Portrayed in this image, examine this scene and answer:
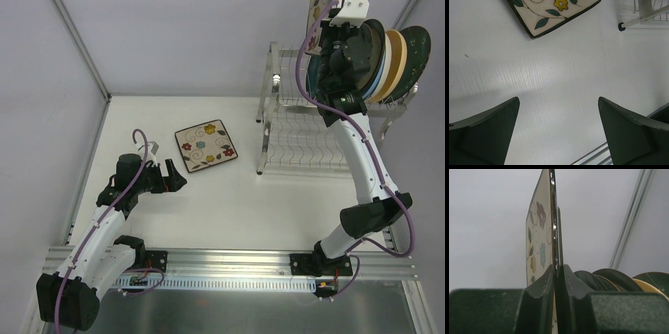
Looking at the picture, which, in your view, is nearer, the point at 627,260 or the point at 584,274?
the point at 584,274

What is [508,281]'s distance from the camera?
1.669 feet

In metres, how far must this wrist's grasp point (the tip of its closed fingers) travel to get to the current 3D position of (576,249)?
0.384

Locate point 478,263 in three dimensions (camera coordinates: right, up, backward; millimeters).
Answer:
(-274, -34, -449)

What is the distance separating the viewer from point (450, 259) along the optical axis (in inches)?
16.59

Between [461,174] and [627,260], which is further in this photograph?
[627,260]

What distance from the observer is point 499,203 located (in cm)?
39.1

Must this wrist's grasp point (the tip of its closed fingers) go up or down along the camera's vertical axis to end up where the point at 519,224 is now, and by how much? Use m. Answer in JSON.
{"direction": "up", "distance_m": 0.109}

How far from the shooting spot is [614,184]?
0.452m

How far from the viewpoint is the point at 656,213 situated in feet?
1.360

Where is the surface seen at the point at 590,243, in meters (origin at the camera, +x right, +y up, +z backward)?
(0.123, 0.040, -0.529)

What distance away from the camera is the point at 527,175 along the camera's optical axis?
380 millimetres

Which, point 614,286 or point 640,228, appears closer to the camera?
point 614,286

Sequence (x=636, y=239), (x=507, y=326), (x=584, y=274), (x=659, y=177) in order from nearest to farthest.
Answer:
(x=507, y=326)
(x=584, y=274)
(x=659, y=177)
(x=636, y=239)

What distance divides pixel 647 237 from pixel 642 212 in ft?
0.299

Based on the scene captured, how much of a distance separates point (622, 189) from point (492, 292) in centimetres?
54.4

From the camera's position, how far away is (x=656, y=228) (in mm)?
413

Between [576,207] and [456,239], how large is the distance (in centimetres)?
39.0

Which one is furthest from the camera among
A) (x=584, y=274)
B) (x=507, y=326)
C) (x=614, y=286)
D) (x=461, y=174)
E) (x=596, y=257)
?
(x=596, y=257)

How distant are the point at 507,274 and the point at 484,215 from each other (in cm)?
21.9

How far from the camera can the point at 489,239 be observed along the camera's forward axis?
0.427 meters

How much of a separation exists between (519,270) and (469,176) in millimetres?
317

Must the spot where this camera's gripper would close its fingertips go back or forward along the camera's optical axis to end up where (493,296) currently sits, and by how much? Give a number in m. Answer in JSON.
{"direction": "back", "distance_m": 0.116}

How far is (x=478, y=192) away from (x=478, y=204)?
0.032m

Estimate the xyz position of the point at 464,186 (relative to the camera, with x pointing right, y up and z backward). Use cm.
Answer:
(-25.2, 17.6, -35.2)

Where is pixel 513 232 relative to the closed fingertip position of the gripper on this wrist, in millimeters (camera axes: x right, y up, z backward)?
(-150, 85, -289)

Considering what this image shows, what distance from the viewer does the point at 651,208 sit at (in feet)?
1.411
